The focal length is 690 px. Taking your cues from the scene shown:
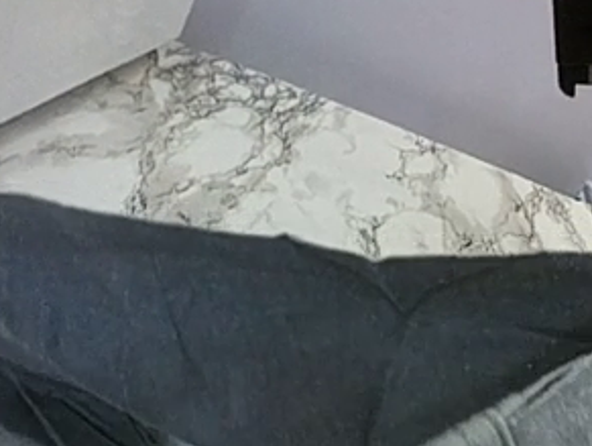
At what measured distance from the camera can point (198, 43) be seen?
2.208ft

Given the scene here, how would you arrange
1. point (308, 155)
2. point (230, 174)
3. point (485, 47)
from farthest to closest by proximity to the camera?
point (485, 47), point (308, 155), point (230, 174)

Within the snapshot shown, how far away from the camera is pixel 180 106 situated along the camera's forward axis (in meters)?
0.53

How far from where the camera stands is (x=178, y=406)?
22.1 cm

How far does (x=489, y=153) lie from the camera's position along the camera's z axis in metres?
0.67

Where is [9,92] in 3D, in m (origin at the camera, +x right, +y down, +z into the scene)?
(-0.178, -0.078, 0.395)

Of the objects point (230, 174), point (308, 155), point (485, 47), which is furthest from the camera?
point (485, 47)

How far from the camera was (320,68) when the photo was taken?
0.66m

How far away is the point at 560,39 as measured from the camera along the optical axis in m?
0.18

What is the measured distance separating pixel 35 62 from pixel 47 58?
1.1 cm

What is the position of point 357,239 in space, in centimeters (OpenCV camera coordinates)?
(4.1, 1.1, 46.4)

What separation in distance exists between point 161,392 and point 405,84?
49.3 centimetres

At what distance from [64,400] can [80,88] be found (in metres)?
0.28

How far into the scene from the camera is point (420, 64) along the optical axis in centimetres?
63.6

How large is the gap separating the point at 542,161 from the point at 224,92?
1.072ft

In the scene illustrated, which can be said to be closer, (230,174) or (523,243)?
(230,174)

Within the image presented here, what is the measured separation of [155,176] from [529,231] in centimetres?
30.4

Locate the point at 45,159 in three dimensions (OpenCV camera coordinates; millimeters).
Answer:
(-164, -40, 429)

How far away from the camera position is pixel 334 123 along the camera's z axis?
583mm

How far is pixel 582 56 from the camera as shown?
0.611 ft

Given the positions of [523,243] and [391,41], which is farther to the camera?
[391,41]

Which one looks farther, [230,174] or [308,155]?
[308,155]

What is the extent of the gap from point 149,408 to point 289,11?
488mm
